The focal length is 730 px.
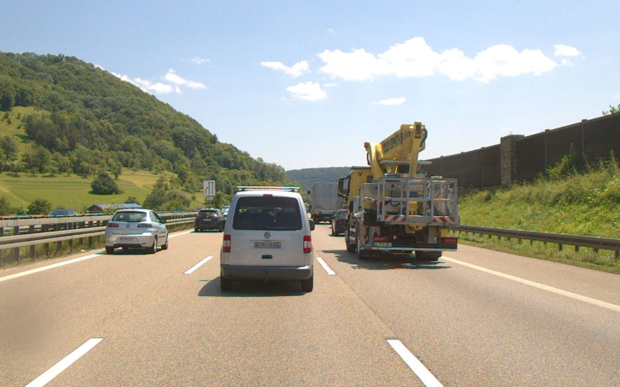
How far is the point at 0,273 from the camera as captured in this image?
1640 centimetres

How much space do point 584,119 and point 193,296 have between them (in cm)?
3048

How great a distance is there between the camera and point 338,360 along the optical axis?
24.0 feet

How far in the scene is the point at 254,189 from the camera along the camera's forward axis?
14562 millimetres

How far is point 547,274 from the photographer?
1703 cm

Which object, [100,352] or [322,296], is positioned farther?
[322,296]

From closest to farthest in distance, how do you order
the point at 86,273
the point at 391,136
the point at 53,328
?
the point at 53,328 → the point at 86,273 → the point at 391,136

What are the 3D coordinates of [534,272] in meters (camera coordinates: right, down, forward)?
(5.40, 1.82, 17.74)

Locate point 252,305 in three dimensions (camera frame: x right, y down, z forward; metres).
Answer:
(-0.91, 1.67, 11.40)

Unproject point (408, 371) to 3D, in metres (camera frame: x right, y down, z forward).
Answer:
(0.93, 1.59, 6.88)

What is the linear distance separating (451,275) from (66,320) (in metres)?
9.61

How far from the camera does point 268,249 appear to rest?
503 inches

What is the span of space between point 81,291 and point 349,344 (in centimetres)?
665

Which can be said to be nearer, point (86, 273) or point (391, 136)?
point (86, 273)

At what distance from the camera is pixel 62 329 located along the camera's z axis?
29.5 ft

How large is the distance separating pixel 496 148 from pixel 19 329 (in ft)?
152

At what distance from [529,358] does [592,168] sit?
30.9 m

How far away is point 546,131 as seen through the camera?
43180 mm

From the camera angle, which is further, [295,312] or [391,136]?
[391,136]

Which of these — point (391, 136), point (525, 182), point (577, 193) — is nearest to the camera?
point (391, 136)

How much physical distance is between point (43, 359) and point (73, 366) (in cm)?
54

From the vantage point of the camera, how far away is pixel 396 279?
15899 mm

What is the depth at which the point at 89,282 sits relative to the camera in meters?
14.8
